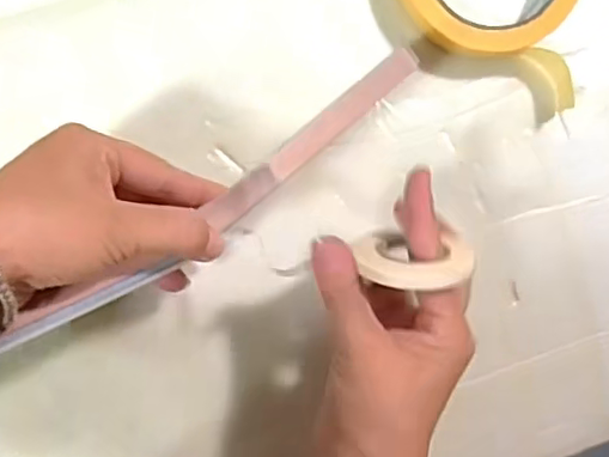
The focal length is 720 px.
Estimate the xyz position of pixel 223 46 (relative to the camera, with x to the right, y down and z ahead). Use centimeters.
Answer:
(-4.3, -9.7, 38.6)

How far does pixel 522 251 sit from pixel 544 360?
0.219ft

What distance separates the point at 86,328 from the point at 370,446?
0.171m

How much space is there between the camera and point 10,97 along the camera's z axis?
1.222 feet

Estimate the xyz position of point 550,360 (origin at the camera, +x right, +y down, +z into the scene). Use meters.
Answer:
(0.144, 0.077, 0.411)

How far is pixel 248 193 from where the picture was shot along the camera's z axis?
1.064 feet

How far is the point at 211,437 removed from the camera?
1.298 ft

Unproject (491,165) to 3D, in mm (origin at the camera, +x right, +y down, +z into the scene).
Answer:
(105, -35, 398)

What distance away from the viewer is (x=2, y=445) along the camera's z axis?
15.22 inches

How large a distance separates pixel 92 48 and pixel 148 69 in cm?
3.0

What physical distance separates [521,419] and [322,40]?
0.246 m

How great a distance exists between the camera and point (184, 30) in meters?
0.383

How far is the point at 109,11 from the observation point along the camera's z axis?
379mm

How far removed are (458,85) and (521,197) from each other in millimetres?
73

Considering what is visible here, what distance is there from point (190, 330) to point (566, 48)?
0.858 ft

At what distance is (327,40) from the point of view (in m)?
0.389

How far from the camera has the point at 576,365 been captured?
0.411 m

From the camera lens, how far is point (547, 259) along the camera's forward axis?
0.402 metres
